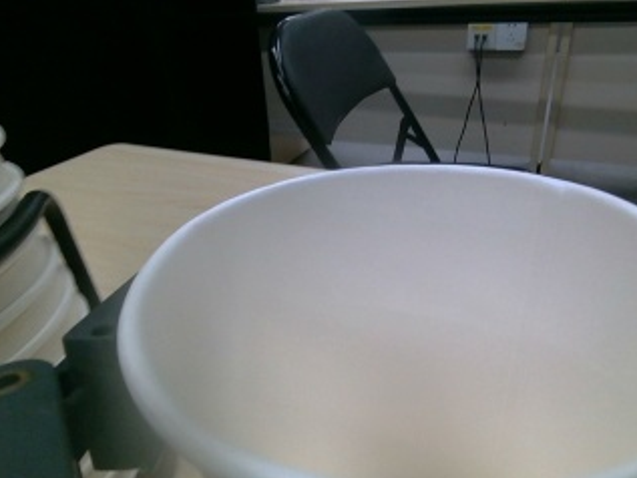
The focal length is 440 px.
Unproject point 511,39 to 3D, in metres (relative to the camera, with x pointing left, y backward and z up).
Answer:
(-0.572, -1.245, 0.594)

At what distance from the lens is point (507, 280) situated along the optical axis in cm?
11.0

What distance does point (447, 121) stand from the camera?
58.90 inches

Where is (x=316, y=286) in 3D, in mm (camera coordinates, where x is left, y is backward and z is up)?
(0, -115, -12)

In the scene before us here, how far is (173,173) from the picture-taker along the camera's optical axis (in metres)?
0.502

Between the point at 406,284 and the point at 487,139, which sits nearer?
the point at 406,284

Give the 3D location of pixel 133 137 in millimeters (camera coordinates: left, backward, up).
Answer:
(429, -1056, 237)

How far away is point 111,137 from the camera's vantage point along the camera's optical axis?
1.020 meters

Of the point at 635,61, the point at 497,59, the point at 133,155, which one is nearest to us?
the point at 133,155

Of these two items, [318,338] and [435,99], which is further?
[435,99]

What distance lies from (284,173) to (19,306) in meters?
0.351

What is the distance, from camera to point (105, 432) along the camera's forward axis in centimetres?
7.0

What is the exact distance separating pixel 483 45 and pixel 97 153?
1.156m

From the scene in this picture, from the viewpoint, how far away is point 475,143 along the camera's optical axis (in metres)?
1.489

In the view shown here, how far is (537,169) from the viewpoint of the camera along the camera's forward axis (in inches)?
55.90

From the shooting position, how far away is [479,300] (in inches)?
4.53

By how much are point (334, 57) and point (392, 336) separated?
0.787 m

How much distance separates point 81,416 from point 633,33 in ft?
4.911

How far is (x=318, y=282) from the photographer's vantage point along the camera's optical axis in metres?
0.116

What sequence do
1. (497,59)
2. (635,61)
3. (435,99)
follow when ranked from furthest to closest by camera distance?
1. (435,99)
2. (497,59)
3. (635,61)

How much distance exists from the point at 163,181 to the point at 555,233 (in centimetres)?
45.1

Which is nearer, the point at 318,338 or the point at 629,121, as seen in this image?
the point at 318,338
